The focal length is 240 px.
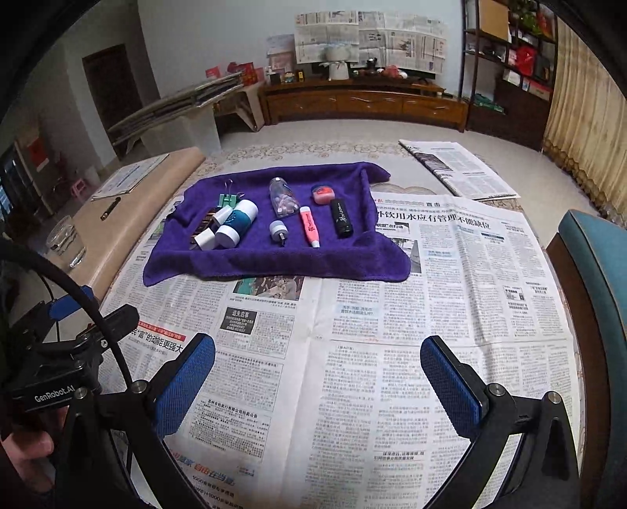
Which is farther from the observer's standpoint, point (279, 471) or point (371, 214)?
point (371, 214)

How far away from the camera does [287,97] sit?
1707 millimetres

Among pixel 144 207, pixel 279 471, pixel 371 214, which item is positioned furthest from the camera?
pixel 144 207

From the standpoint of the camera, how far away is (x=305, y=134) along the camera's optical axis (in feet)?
5.48

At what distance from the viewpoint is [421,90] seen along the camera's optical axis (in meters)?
1.51

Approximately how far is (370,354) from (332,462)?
0.391 ft

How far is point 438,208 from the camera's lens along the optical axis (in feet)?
1.19

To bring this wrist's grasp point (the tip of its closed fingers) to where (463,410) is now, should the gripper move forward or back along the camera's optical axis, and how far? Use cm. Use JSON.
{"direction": "back", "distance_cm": 6.6}

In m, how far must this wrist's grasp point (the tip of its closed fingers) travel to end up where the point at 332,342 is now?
0.13

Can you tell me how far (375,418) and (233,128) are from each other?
2532 mm

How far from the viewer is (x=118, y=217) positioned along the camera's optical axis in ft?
1.30

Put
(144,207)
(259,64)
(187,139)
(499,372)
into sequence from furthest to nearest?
(259,64)
(187,139)
(144,207)
(499,372)

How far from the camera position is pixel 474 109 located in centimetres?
148.5

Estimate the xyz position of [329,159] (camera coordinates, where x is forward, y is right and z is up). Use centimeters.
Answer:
(49.9, 2.6, 24.0)

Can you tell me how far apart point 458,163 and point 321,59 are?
1.84 metres

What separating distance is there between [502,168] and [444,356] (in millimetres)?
1905

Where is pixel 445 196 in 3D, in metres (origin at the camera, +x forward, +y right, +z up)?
(0.375, 0.226, 0.127)

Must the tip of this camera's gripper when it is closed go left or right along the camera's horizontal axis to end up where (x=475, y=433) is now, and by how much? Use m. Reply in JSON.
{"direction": "right", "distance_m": 0.050}

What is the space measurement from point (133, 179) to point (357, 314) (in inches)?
27.49

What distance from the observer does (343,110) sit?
175.0 cm

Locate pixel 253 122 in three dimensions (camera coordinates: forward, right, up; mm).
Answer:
(1825, -574, 1294)

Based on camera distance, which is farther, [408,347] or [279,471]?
[408,347]

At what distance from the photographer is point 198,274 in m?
0.31

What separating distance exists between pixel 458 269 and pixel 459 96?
2447 millimetres

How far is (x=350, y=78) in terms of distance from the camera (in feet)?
5.06

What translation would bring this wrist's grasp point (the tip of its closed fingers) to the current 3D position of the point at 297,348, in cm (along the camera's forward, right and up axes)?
(11.8, -2.3, -4.9)

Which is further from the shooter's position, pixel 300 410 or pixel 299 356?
pixel 299 356
